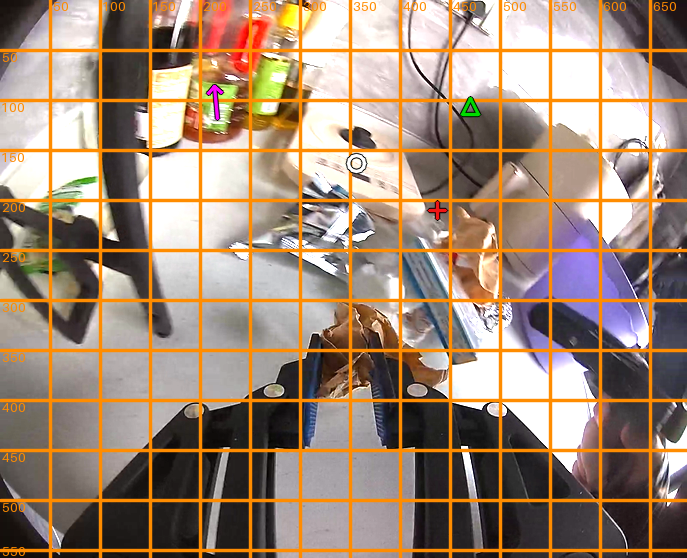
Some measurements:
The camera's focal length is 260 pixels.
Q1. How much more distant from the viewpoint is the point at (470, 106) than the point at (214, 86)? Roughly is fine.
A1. 16 centimetres.

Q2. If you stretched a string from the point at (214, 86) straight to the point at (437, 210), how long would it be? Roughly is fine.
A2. 34 centimetres.

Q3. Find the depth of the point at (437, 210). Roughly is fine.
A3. 37 centimetres.

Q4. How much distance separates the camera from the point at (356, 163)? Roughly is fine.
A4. 30 centimetres.

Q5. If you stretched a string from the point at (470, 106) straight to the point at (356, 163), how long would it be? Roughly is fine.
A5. 28 centimetres.

